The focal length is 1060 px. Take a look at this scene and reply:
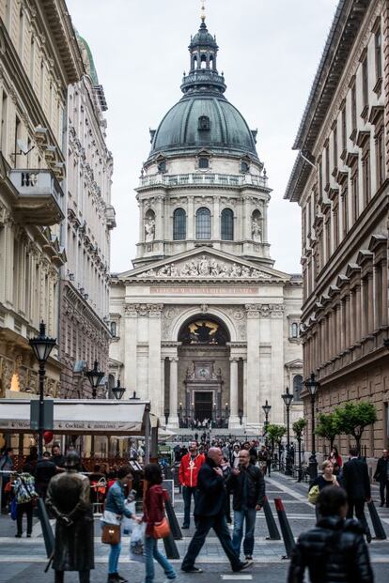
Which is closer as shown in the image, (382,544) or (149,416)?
(382,544)

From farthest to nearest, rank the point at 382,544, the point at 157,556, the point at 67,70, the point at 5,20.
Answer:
the point at 67,70, the point at 5,20, the point at 382,544, the point at 157,556

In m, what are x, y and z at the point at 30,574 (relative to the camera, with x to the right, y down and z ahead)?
(-2.22, 3.83, 14.40)

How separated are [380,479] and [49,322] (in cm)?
1586

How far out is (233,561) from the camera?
14734 millimetres

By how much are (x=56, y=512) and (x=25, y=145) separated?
879 inches

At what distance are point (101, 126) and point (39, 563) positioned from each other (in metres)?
53.3

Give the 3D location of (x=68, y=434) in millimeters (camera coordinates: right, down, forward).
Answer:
(-3213, 3631, 27016)

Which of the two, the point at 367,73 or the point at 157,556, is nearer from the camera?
the point at 157,556

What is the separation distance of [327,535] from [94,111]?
54.5 meters

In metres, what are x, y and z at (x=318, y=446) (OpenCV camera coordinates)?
(6.58, 8.19, 56.16)

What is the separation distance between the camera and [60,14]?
37.6m

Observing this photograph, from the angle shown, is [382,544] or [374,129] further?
[374,129]

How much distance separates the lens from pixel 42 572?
1459 centimetres

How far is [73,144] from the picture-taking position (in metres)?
48.0

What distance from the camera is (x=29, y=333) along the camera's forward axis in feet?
112

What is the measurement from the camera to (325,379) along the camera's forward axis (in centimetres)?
5128

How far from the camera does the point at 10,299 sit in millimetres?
30797

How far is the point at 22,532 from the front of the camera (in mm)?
19641

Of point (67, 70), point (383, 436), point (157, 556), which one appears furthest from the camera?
point (67, 70)

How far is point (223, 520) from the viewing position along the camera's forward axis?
14.7 m

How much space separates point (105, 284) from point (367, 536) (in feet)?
168

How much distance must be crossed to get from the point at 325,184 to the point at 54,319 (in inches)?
685
